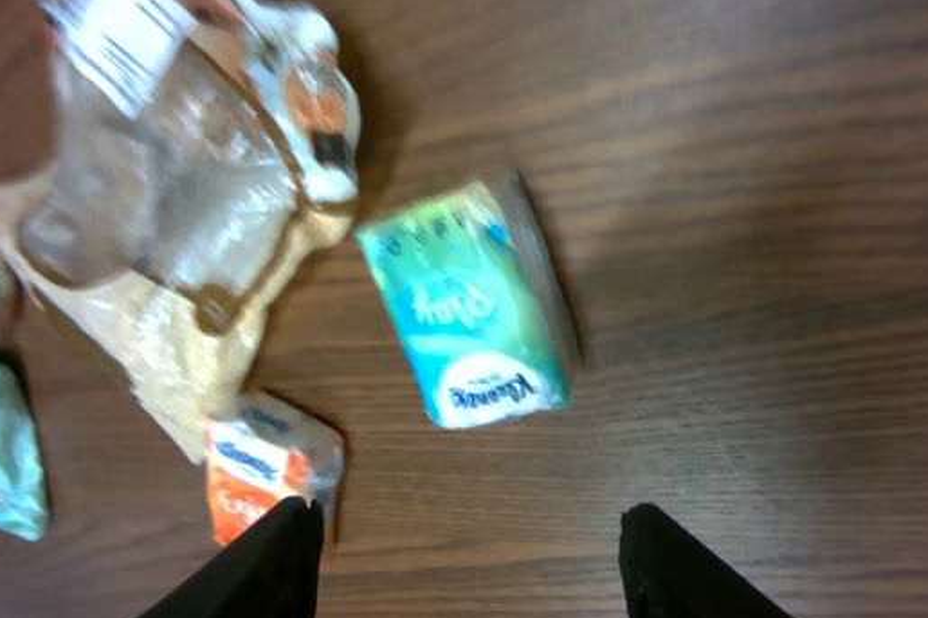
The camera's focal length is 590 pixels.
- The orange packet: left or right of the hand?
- left
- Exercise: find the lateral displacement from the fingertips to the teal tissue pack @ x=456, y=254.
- 0.9 cm to the left
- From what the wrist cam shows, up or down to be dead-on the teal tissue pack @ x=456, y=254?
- up
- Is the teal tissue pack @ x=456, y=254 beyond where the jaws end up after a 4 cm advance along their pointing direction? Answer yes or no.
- yes
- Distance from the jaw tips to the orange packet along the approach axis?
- 11.8 cm
